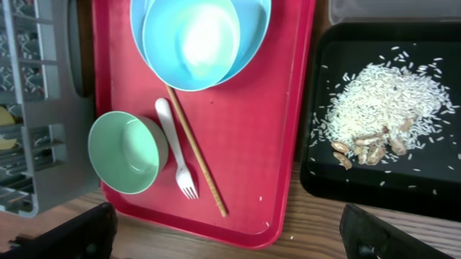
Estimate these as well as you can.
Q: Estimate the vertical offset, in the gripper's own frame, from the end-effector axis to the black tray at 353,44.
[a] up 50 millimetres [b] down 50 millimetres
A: a
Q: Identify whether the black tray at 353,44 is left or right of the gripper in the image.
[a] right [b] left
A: a
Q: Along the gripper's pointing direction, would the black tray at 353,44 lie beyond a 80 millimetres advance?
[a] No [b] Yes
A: b
